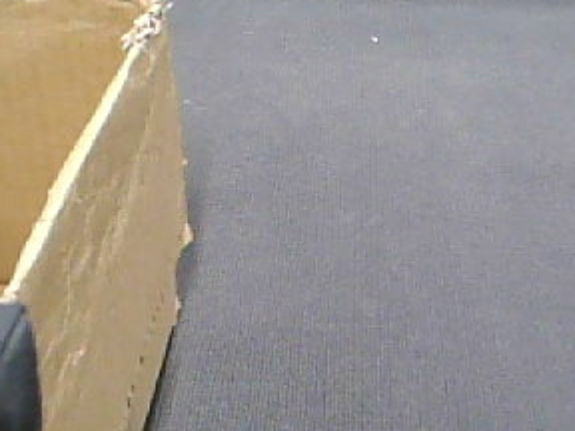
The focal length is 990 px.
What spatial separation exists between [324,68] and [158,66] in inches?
13.42

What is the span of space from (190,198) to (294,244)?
8.3cm

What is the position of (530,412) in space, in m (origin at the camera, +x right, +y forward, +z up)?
(0.122, 0.502, -0.098)

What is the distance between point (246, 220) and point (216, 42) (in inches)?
8.90

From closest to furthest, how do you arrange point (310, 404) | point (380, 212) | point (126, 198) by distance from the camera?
1. point (126, 198)
2. point (310, 404)
3. point (380, 212)

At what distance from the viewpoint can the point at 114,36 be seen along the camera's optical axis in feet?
1.49

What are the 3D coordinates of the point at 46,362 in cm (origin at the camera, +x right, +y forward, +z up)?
(-6.5, 28.1, -3.9)

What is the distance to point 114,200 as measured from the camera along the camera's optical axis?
1.262 feet

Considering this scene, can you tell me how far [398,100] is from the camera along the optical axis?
0.73 metres

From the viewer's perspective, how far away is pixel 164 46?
0.45 metres

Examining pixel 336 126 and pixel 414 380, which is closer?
pixel 414 380

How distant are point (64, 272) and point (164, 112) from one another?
0.504 feet

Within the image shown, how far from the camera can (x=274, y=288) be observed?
577 millimetres

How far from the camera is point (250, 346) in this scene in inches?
21.21

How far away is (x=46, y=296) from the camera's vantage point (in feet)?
0.96

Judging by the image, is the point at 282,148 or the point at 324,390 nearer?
the point at 324,390

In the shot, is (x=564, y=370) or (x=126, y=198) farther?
(x=564, y=370)

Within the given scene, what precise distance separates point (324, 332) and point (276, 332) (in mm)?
26

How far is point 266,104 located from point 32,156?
0.26 m

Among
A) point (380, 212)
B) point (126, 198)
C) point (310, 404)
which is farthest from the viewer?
point (380, 212)

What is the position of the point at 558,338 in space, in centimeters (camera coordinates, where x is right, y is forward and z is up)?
(14.8, 54.0, -6.7)

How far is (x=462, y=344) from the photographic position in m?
0.54

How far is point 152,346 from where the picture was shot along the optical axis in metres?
0.49
